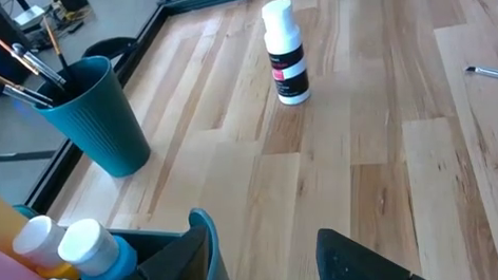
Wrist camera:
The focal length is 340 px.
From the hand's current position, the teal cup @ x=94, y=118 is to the left.
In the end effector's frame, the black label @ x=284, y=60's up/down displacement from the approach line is 6.0 centimetres up.
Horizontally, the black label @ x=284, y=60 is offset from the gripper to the right.
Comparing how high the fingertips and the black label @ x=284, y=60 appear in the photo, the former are lower.
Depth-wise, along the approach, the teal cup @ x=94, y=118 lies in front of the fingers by 21.6 centimetres.
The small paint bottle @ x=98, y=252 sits 11.5 centimetres from the gripper's fingertips.
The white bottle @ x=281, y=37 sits 25.6 centimetres from the gripper's fingertips.
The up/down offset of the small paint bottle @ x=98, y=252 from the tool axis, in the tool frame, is 4.1 centimetres down.
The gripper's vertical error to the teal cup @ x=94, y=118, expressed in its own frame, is 1.0 centimetres up.
